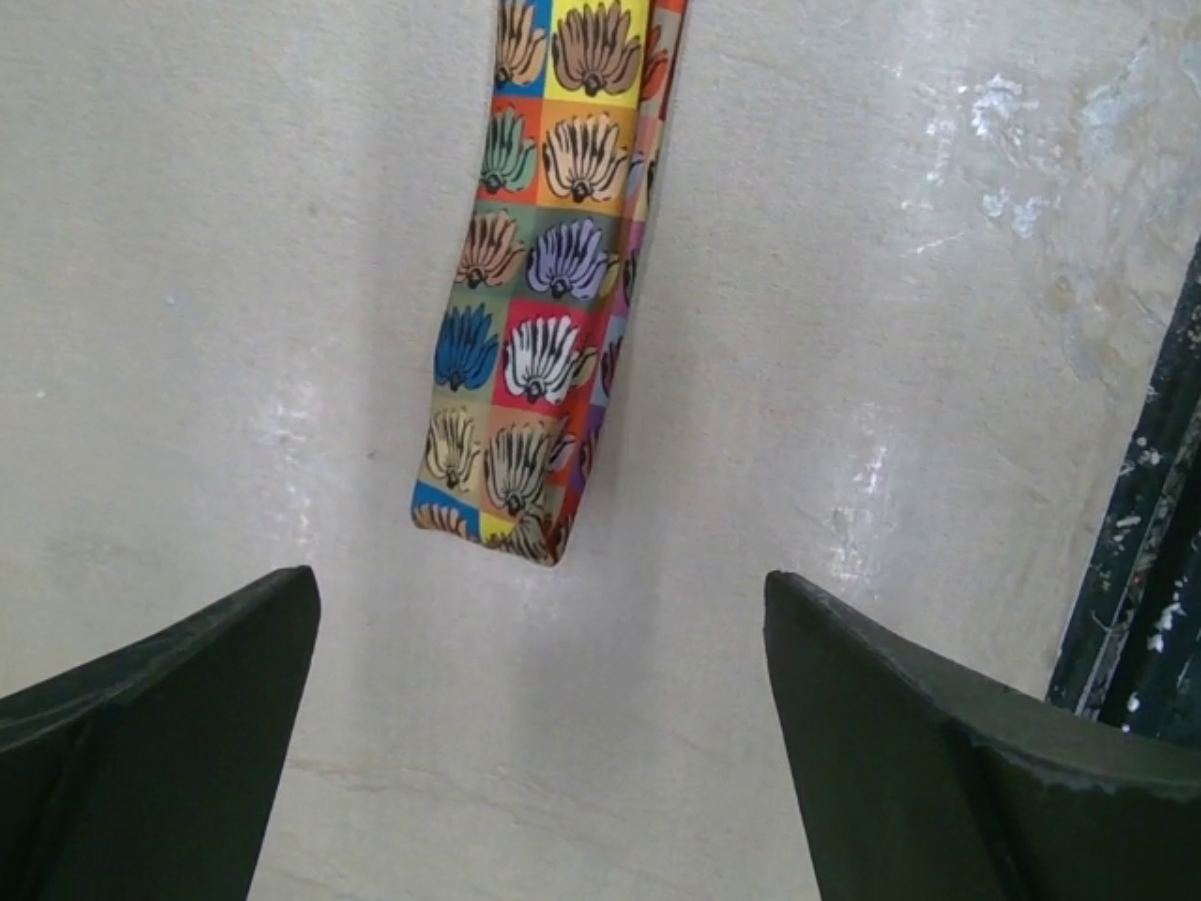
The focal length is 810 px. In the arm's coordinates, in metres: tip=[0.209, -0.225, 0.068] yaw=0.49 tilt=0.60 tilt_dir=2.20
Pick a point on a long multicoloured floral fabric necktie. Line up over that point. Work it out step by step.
Long multicoloured floral fabric necktie: pixel (586, 51)
Going straight down, the gripper lands at: (557, 530)
Offset right in the picture ≈ 0.004 m
Offset up in the picture ≈ 0.101 m
Picture right, in the arm's axes = (cos(yaw), sin(yaw)) = (cos(0.49), sin(0.49)) = (0.882, 0.471)
Picture up, in the arm's axes = (-sin(yaw), cos(yaw)) = (-0.471, 0.882)
Move = offset right * picture right + offset up * picture up = 0.004 * (0.882, 0.471) + 0.101 * (-0.471, 0.882) = (-0.044, 0.091) m
Goal = tip + move = (0.209, -0.225) + (-0.044, 0.091) = (0.165, -0.134) m
Length of the move = sqrt((-0.044)^2 + 0.091^2) = 0.101 m
Lined up before the move (within 0.02 m)? 0.101 >= 0.02, so no
